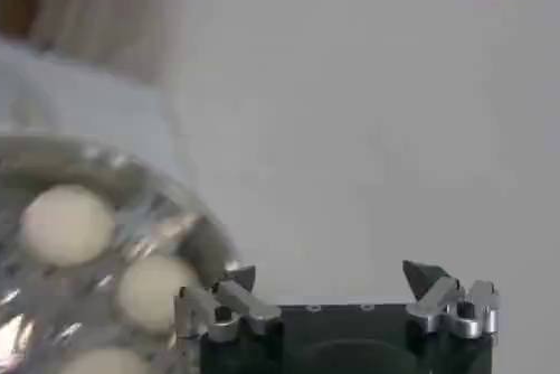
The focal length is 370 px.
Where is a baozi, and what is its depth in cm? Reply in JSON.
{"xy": [65, 224], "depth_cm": 32.1}
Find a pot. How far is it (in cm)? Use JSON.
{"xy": [193, 225], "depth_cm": 39.5}
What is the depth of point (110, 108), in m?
0.721
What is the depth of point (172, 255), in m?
0.405
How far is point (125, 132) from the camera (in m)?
0.706
